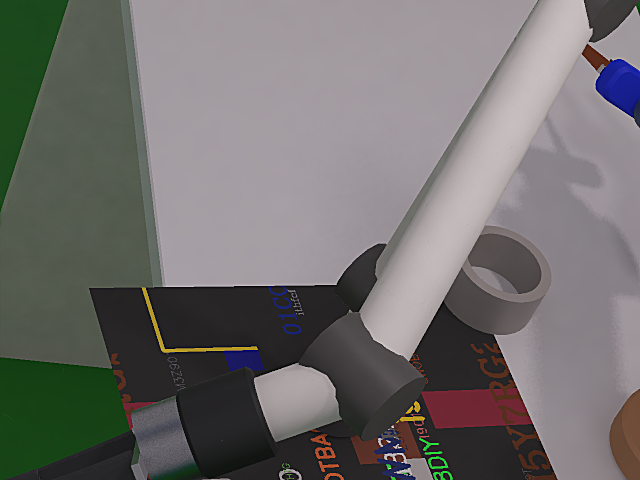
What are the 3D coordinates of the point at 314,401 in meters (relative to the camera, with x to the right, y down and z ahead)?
(-0.004, 0.109, 1.390)

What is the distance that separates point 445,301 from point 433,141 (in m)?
0.226

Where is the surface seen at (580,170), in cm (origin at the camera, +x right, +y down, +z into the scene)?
(27.4, -7.3, 216.1)

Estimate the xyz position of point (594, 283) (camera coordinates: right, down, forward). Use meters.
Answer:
(0.273, 0.043, 2.045)

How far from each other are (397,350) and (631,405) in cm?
54.9

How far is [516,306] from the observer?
192.0 centimetres

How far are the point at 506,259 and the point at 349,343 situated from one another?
24.64 inches

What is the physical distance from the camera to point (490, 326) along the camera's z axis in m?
1.938

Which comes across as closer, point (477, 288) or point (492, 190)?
point (492, 190)

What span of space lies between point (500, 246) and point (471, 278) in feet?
0.264

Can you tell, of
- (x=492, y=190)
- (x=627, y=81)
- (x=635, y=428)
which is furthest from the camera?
(x=627, y=81)

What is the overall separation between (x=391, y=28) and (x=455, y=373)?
482 millimetres

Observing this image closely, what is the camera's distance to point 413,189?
205.1 centimetres

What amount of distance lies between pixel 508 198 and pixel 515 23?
292mm

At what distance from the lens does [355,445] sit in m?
1.794

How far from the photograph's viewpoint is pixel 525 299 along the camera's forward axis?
1.922 meters

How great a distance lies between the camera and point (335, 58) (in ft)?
7.063

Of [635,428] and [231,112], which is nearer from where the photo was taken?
[635,428]

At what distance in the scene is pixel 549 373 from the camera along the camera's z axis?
1936mm

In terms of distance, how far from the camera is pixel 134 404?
1743 millimetres

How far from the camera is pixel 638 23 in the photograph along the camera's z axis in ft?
7.816

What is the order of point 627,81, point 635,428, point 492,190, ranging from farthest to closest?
point 627,81, point 635,428, point 492,190
